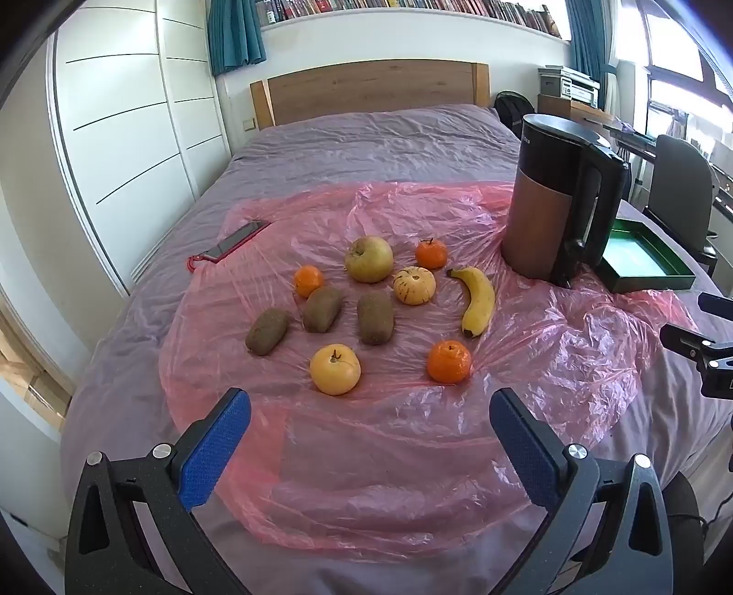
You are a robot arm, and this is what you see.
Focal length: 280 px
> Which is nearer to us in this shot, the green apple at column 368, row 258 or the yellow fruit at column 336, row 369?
Looks like the yellow fruit.
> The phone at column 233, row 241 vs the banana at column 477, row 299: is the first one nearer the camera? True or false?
false
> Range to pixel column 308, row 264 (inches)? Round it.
Estimated at 17 inches.
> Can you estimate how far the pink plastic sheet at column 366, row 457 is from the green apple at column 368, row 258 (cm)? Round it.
Best guess: 25 centimetres.
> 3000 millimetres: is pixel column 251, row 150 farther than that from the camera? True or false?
false
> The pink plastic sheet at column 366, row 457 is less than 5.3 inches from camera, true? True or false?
false
